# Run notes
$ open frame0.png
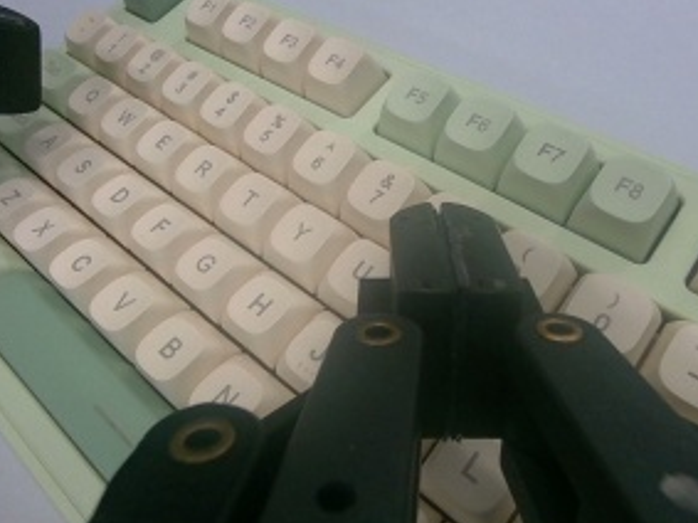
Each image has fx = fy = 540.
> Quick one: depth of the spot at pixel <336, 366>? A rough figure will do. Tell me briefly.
Around 3 inches.
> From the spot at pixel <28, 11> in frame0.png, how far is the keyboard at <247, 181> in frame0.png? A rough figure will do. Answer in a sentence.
I get 9 inches.
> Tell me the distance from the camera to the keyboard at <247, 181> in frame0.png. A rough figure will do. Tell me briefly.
Roughly 6 inches from the viewpoint.
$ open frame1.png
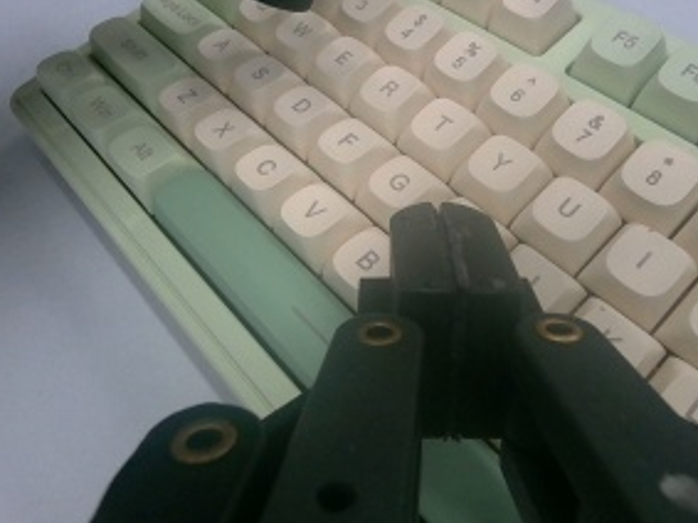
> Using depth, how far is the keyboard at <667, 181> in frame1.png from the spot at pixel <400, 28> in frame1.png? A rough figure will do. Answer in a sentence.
I'd say 3 inches.
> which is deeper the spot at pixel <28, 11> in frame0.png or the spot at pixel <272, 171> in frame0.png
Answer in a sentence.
The spot at pixel <28, 11> in frame0.png is the farther one.
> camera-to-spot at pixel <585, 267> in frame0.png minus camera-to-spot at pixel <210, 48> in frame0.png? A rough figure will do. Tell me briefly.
-3 inches.
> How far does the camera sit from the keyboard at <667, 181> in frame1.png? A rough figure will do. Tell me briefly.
Roughly 4 inches.
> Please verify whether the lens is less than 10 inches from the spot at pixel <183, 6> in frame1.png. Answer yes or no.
Yes
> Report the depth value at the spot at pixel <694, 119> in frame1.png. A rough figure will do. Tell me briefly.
5 inches, roughly.
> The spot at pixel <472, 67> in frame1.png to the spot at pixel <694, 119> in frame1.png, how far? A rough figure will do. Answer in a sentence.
They're about 2 inches apart.
